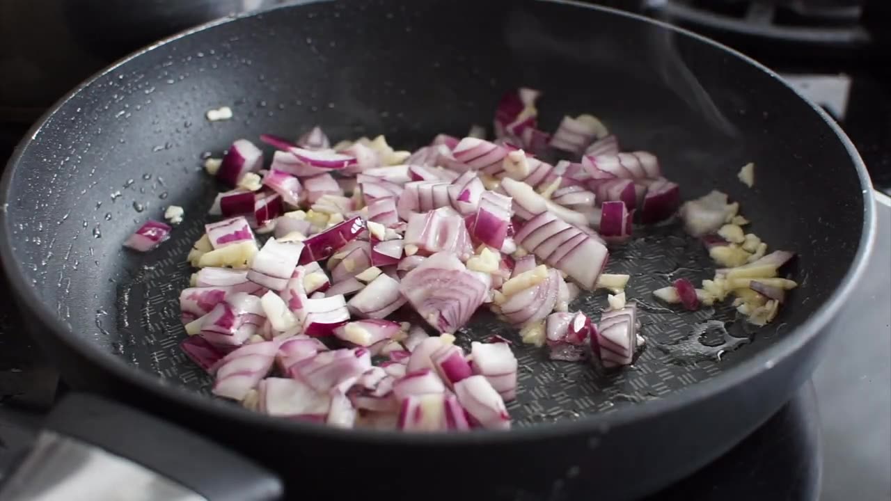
- sensor-to-sizzling onion pile distance: 36.9 centimeters
- sensor-to-red onion piece @ x=564, y=248 distance: 38.7 centimeters
- sensor-to-spot at x=592, y=220 distance: 40.7 centimeters
- sensor-to-spot at x=683, y=96 distance: 42.7 centimeters
- sensor-to-spot at x=46, y=393 distance: 34.9 centimeters
- sensor-to-spot at x=454, y=111 distance: 45.5 centimeters
- spatial distance the sizzling onion pile @ x=428, y=266 to the red onion piece @ x=564, y=248: 4.5 centimeters
